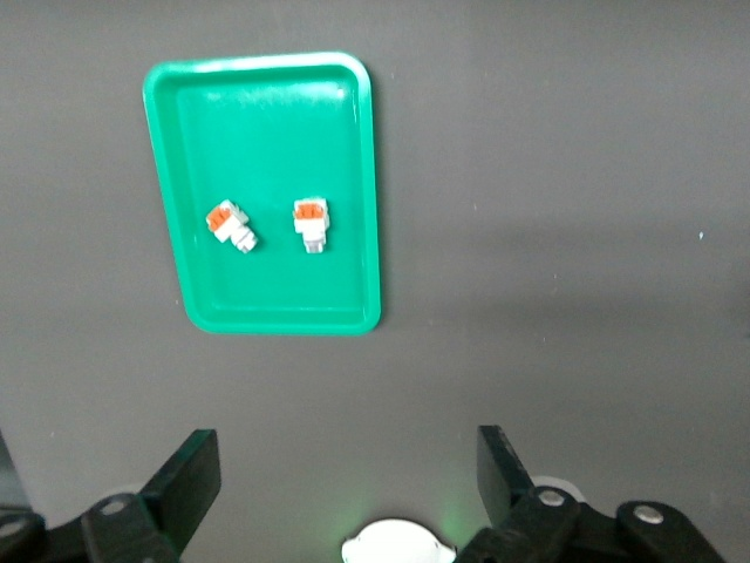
From the lens, the green tray located at (261, 134) is about fifty-four centimetres away.
The span of the green tray located at (261, 134) from edge to edge is twenty-six centimetres.
